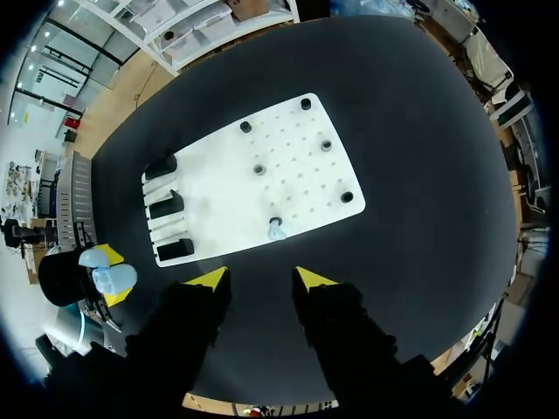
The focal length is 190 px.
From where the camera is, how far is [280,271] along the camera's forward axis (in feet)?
0.665

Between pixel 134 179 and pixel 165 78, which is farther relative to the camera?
pixel 165 78

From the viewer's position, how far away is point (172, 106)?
0.869ft

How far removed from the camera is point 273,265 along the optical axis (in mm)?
205

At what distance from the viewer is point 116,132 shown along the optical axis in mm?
312

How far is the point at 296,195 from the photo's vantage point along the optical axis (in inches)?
7.84

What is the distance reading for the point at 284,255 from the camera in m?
0.203

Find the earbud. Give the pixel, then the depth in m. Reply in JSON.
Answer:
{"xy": [277, 231], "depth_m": 0.170}

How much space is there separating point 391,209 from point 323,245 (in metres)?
0.091

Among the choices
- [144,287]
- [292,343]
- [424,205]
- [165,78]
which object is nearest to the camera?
[424,205]

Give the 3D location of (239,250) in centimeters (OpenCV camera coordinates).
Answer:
(-3.3, 5.4, 21.1)

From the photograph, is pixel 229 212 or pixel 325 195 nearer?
pixel 325 195

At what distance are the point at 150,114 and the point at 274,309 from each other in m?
0.397

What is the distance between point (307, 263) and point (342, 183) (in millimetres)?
96

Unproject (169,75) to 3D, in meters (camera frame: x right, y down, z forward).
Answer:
(-0.970, -1.255, 1.285)

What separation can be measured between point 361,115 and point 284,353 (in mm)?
330

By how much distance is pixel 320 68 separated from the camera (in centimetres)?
20.6

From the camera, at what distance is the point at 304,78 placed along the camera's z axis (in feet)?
0.692
